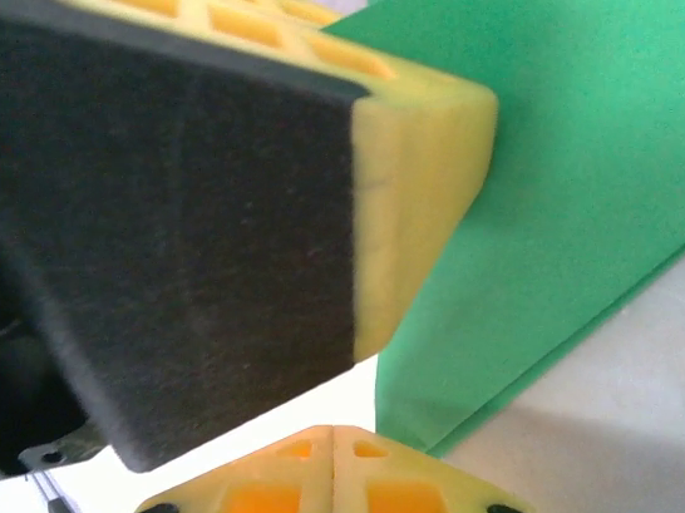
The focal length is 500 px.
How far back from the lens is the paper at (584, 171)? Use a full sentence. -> Looking through the camera, the paper at (584, 171) is about 2.8 in away.
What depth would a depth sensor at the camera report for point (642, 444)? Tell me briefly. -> Point (642, 444) sits 2.7 in from the camera.
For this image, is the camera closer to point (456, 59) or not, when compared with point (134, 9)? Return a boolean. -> False
